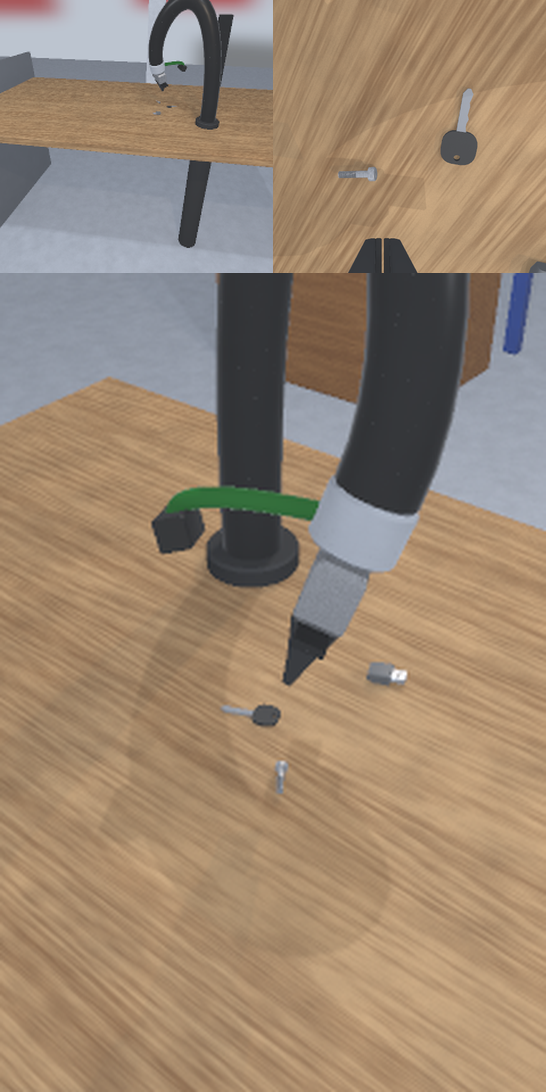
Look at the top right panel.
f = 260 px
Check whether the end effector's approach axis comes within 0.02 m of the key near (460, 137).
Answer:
no
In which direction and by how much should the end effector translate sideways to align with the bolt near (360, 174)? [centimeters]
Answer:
1.5 cm left
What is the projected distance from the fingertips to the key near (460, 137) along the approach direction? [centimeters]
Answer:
approx. 6.4 cm
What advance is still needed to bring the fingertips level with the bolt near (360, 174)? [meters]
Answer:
approx. 0.064 m
